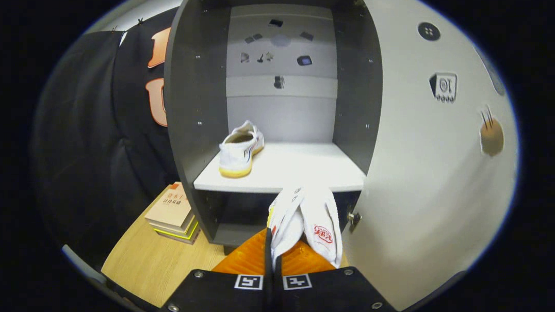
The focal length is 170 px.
1. which one is more distant the white shelf near 308,171 or the spot at 223,268
The white shelf near 308,171
2. which one is more distant the yellow sole near 235,173 or the spot at 222,256
The spot at 222,256
3. Pick the nearer of the spot at 380,254 and the spot at 360,93.
The spot at 380,254
4. What's the as-the-crow-flies distance from the yellow sole near 235,173 to the spot at 207,219?
158 mm
5. Can you measure the white shelf near 308,171 to the light wooden worktop near 152,262?
576 mm
6. How far into the scene is the dark grey shoe cabinet near 194,97, counting from the camera?
278 mm
7. How far is the spot at 380,254 from the dark grey shoe cabinet near 194,97?
455 mm
8. Depth order question: does the spot at 207,219 come after the spot at 298,43 going away from the camera?
No
